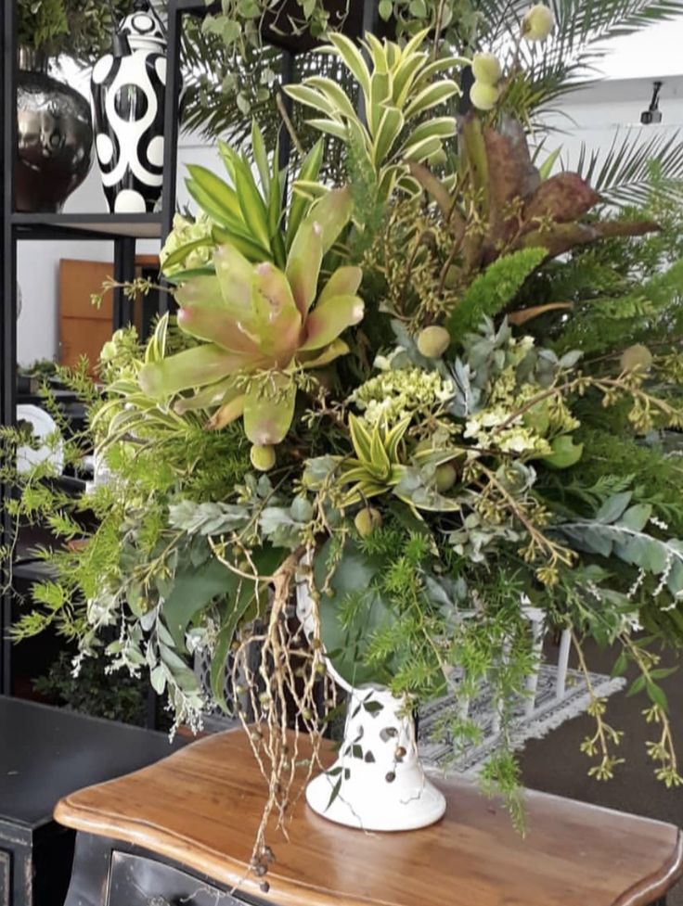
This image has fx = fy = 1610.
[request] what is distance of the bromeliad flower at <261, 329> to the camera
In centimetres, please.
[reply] 203
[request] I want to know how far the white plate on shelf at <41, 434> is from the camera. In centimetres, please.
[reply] 436
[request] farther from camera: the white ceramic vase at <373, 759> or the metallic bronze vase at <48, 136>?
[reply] metallic bronze vase
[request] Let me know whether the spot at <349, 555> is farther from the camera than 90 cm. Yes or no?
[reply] Yes.
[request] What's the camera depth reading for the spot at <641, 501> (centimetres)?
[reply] 203
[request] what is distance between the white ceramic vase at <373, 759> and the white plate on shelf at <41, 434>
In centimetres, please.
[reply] 227
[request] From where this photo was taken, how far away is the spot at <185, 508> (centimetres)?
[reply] 210
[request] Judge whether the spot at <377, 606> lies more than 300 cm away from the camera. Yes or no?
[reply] No.
